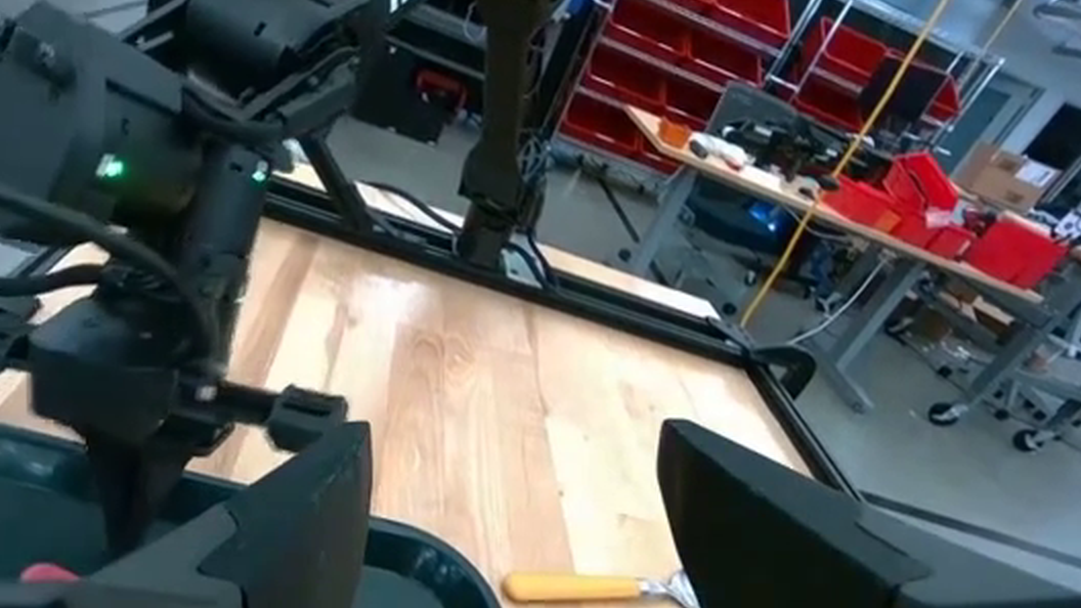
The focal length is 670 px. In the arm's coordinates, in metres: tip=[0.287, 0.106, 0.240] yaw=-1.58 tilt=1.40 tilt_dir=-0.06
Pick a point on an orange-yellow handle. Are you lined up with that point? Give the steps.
Orange-yellow handle: pixel (531, 586)
Going straight down, the gripper lands: below the image
Offset right in the image ≈ 0.118 m
Offset up in the image ≈ 0.184 m
Image right, in the arm's axes = (cos(yaw), sin(yaw)) = (cos(-1.58), sin(-1.58)) = (-0.009, -1.000)
Image up, in the arm's axes = (-sin(yaw), cos(yaw)) = (1.000, -0.009)
Move = offset right * image right + offset up * image up = 0.118 * (-0.009, -1.000) + 0.184 * (1.000, -0.009) = (0.183, -0.120) m
Target = tip + move = (0.287, 0.106) + (0.183, -0.120) = (0.470, -0.014) m
Length of the move = sqrt(0.183^2 + (-0.120)^2) = 0.219 m
Lined up (within 0.02 m)? 0.219 >= 0.02, so no
